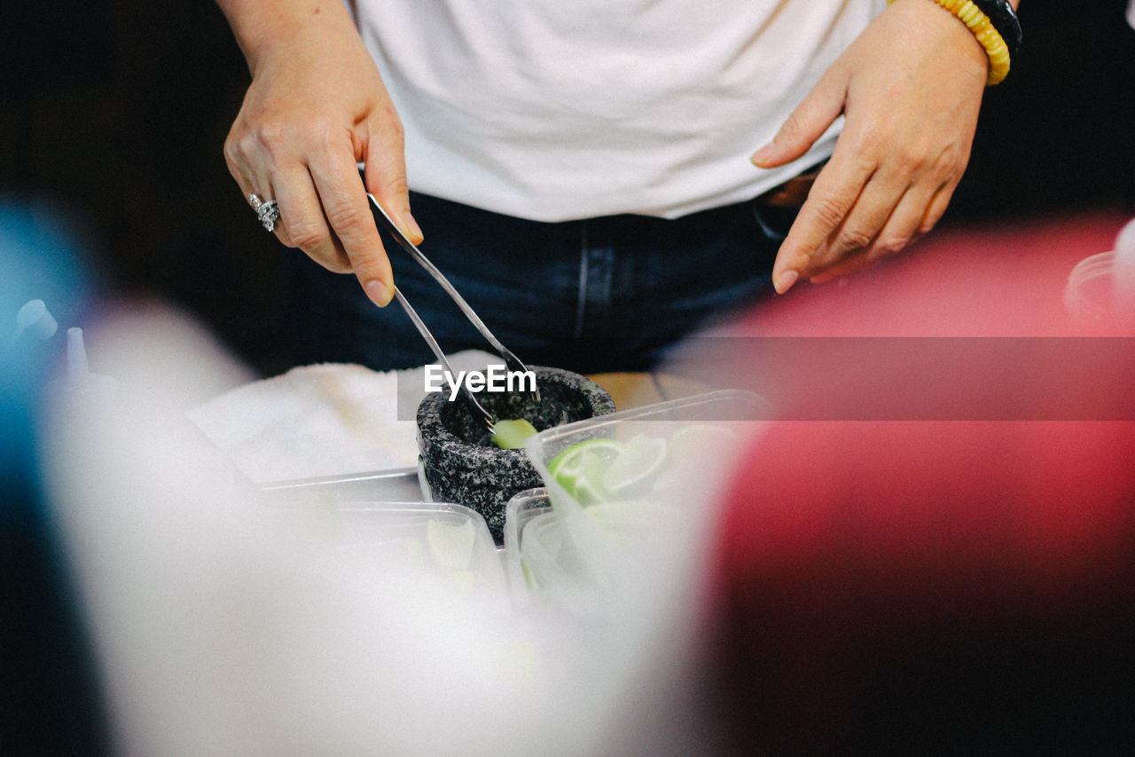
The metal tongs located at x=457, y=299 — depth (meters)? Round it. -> 0.57 meters.
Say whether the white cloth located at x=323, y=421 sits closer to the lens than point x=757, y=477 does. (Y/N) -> N.
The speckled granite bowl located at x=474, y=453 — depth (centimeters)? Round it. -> 50 centimeters.
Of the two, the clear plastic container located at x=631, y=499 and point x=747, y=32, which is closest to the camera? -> The clear plastic container located at x=631, y=499.
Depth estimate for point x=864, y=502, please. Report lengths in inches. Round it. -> 15 inches.
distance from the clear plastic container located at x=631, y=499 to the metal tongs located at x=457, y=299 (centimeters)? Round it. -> 19 centimeters.
